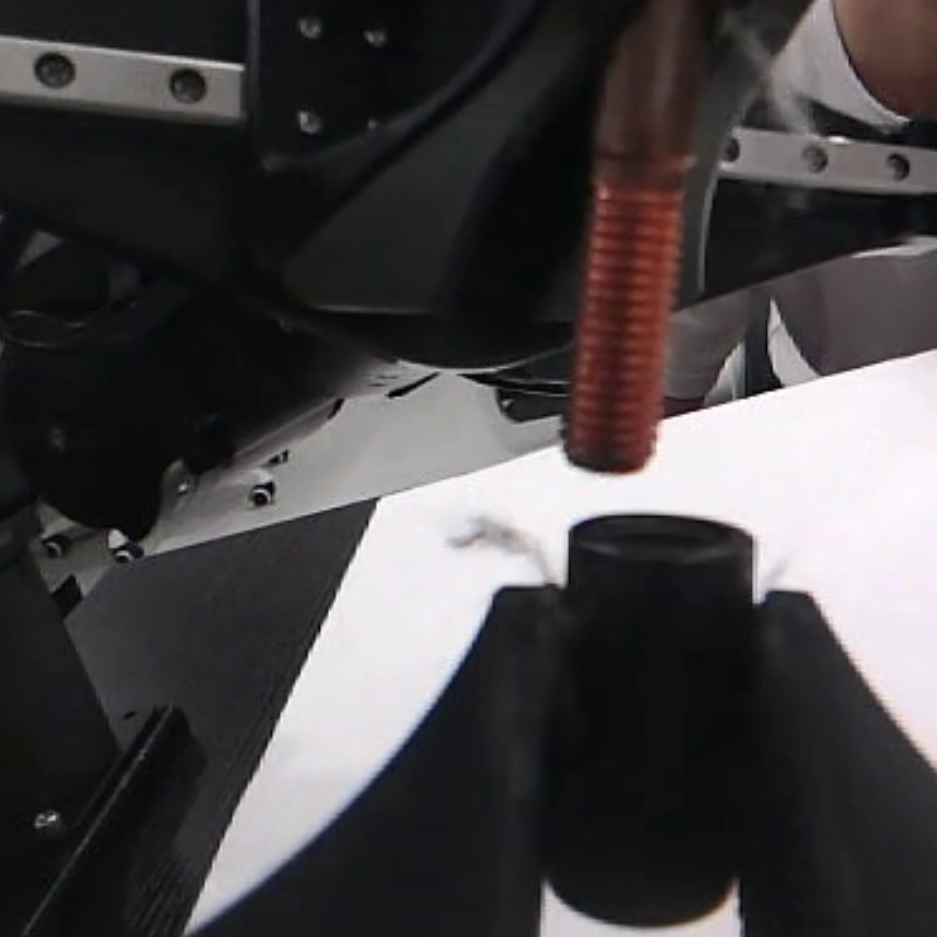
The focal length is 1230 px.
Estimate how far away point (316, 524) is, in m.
0.654
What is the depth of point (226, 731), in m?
0.457
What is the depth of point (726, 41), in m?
0.101
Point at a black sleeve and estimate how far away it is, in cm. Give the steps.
Location: (645, 716)
Edge pixels: (642, 928), (665, 517)
Size in the image = √((665 − 642)² + (928 − 517)²) = 412 px
Real size ≈ 3.4 cm
Distance = focal length × real size / size in the image = 1230 × 3.4 / 412 = 10.2 cm
